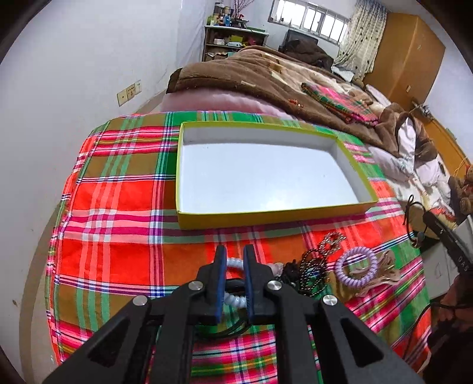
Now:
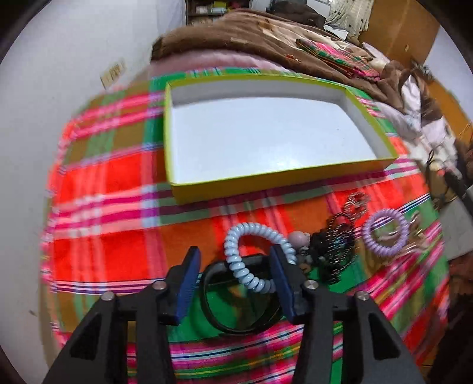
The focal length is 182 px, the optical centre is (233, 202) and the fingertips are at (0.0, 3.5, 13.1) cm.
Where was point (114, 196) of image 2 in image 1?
[125, 213]
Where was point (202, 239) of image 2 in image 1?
[196, 259]
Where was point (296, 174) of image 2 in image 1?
[280, 214]
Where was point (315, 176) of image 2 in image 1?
[297, 217]
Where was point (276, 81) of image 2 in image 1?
[276, 130]
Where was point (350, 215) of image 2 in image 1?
[324, 251]
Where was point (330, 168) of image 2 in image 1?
[312, 210]
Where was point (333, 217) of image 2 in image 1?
[307, 252]
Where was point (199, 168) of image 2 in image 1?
[201, 200]
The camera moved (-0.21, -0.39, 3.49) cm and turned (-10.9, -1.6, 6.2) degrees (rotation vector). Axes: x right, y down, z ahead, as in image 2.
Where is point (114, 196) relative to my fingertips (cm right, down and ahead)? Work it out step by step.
Match in image 1: (125, 213)
Lens distortion: too large to triangulate
Depth ≈ 14.4 cm
Right of the camera ≈ -11.1 cm
Down from the camera ≈ -0.6 cm
From the fingertips = (right, down, depth) - fingertips = (-11.1, -0.6, 14.4) - (0.0, 3.5, 13.1) = (-11.1, -4.1, 1.3) cm
Between the fingers? no
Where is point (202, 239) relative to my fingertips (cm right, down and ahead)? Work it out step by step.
Match in image 1: (196, 259)
Lens distortion: too large to triangulate
Depth ≈ 13.8 cm
Right of the camera = (x - centre x) * depth / focal length = (202 - 233) * 13.8 / 182 = -2.4 cm
Down from the camera = (y - centre y) * depth / focal length = (239 - 202) * 13.8 / 182 = 2.8 cm
From the fingertips = (right, down, depth) - fingertips = (-2.4, 2.8, 13.8) - (0.0, 3.5, 13.1) = (-2.4, -0.7, 0.7) cm
Between the fingers? maybe
